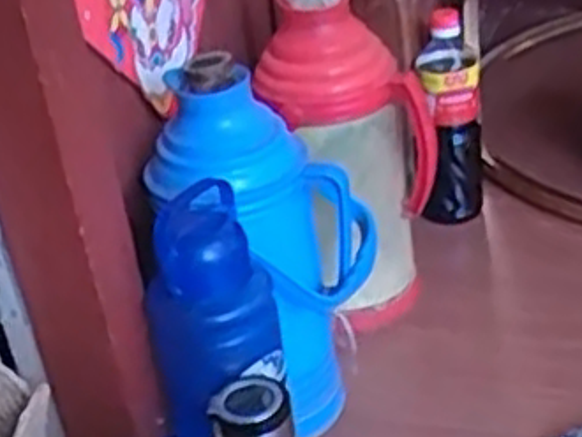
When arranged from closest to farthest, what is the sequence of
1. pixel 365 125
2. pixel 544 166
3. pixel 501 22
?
pixel 365 125
pixel 544 166
pixel 501 22

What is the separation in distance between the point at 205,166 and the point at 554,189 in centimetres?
64.1

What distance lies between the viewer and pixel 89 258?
79.6cm

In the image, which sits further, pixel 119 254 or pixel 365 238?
pixel 365 238

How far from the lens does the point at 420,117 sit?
1115mm

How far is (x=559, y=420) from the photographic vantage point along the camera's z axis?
1.008m

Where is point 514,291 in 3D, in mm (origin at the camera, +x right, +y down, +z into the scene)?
(251, 82, 1190)

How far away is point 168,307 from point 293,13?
0.375m

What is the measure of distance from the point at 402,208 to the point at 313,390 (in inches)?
9.65

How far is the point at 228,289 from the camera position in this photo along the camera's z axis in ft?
2.750

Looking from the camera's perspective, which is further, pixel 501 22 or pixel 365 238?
pixel 501 22

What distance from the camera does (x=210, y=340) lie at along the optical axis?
0.833 metres

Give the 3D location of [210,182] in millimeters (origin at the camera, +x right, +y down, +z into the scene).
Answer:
(-66, -29, 871)

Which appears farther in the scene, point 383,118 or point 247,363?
point 383,118

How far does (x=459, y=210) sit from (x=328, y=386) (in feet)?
1.273

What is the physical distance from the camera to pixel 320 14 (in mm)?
1051

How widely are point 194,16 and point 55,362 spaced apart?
37.2cm

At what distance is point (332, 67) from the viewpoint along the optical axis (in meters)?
1.055

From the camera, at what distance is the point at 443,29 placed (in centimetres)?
124.5

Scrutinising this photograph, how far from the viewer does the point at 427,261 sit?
4.057 feet

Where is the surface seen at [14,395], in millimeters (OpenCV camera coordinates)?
(-215, 138, 822)

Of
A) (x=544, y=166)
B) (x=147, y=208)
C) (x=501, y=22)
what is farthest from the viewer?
(x=501, y=22)
